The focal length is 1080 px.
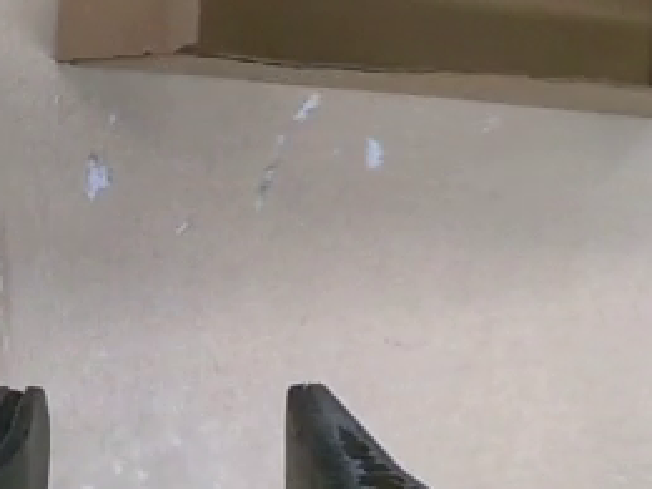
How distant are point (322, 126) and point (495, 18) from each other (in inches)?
2.31

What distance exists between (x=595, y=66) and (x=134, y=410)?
15.7 centimetres

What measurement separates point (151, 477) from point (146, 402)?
0.017 meters

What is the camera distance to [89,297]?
22.2 centimetres

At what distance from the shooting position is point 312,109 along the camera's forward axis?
0.817 ft

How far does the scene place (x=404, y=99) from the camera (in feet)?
0.866

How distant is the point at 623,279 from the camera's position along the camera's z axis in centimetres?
31.5

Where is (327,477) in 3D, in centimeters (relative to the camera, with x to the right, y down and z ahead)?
(0.0, 2.3, 10.6)

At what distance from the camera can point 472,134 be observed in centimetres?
27.8

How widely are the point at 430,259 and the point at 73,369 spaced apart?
0.317 ft

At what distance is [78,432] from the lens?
0.224 meters

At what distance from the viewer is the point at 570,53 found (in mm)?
294

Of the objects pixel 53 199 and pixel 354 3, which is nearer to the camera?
pixel 53 199

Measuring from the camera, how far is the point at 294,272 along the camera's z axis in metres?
0.251

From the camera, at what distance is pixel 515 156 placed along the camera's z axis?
0.287 m

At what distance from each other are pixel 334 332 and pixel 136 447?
5.6 centimetres

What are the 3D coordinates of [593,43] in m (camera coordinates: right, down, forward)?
(0.071, -0.054, 0.298)

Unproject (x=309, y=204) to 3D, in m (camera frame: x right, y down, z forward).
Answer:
(-0.005, -0.009, 0.252)

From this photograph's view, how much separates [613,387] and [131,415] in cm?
15.0
